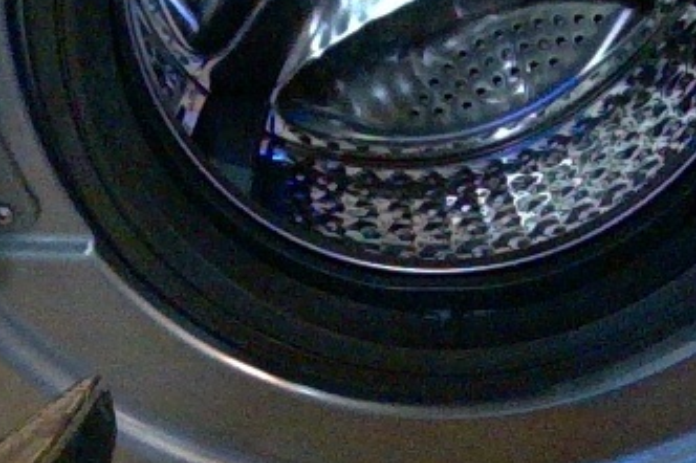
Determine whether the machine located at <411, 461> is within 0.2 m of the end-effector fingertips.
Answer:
Nope.
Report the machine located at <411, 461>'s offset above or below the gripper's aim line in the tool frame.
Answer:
0.259 m down.
